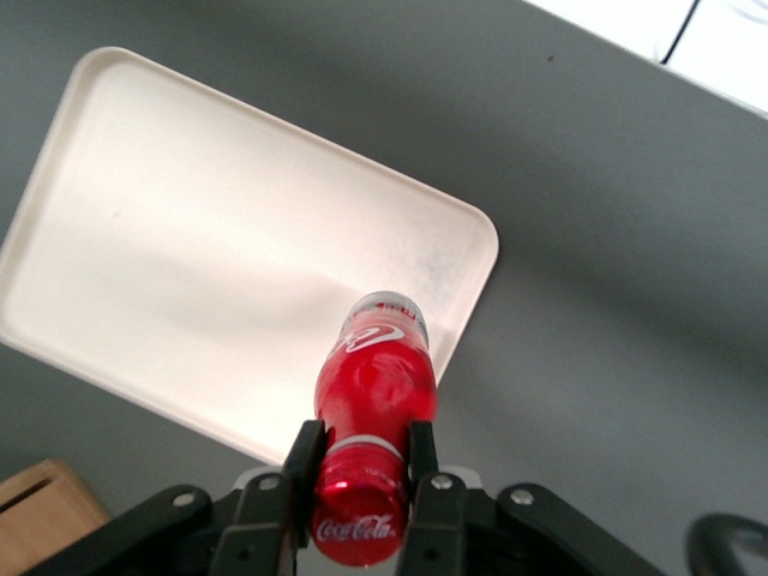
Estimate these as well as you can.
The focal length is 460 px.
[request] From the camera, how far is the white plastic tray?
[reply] 38.8 cm
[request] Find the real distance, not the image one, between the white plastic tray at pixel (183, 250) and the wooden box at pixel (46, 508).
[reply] 23.3 cm
